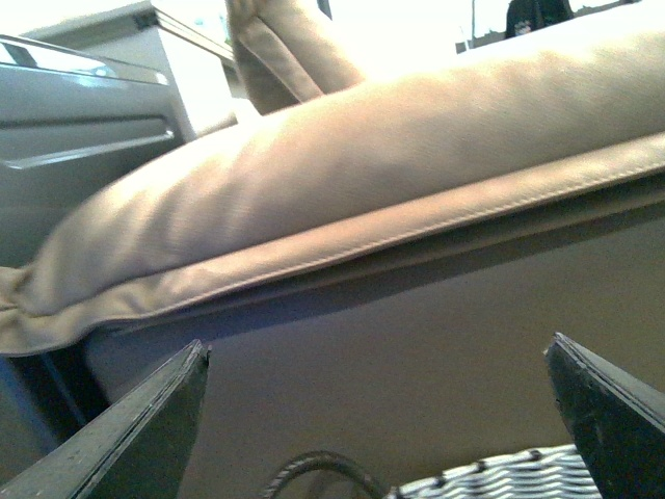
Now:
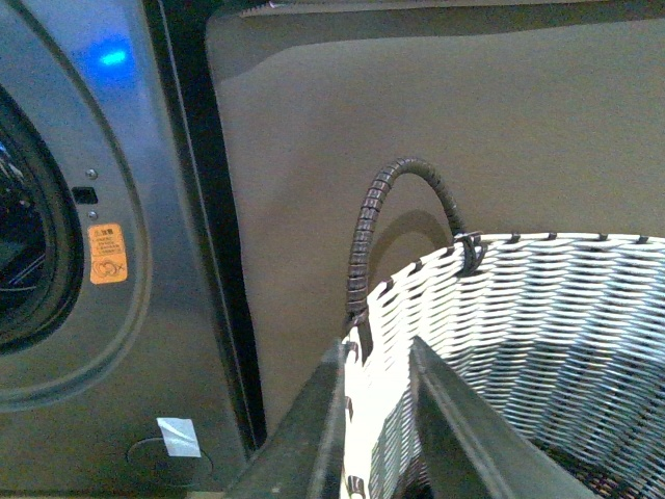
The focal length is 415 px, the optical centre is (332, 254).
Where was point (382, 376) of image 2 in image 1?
out of view
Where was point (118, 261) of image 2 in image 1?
out of view
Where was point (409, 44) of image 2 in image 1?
[275, 332]
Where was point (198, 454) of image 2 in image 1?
out of view
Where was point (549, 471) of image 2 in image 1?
on the gripper
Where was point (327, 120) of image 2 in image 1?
[220, 405]
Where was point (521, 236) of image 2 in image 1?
[446, 477]
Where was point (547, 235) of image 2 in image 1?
[474, 468]
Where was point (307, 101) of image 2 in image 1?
hidden
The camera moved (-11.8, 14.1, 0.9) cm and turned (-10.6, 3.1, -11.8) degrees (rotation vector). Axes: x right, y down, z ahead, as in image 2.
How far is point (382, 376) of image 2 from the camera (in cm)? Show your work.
In image 1: out of view, so can't triangulate
Estimated depth ≈ 29.6 cm
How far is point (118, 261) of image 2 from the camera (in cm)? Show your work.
In image 1: out of view, so can't triangulate
Estimated depth ≈ 37.3 cm
